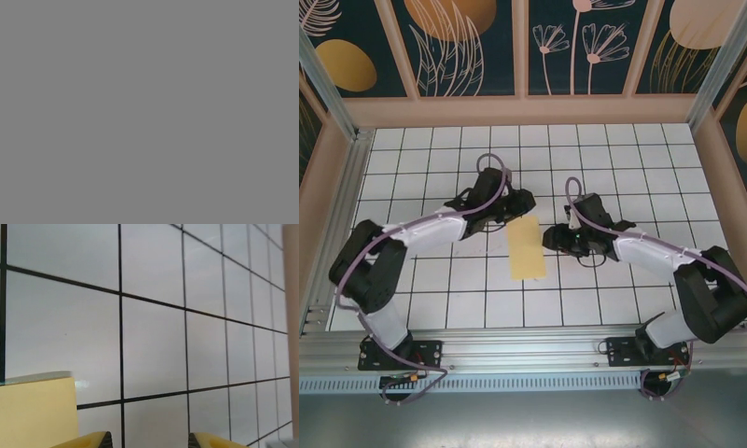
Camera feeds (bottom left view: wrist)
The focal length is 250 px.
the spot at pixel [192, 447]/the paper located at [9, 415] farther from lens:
paper located at [9, 415]
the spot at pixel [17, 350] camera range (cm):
16.8
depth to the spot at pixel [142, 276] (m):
0.261
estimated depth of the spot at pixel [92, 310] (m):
0.214
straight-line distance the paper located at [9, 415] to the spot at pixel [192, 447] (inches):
5.3
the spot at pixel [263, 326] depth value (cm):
48.5
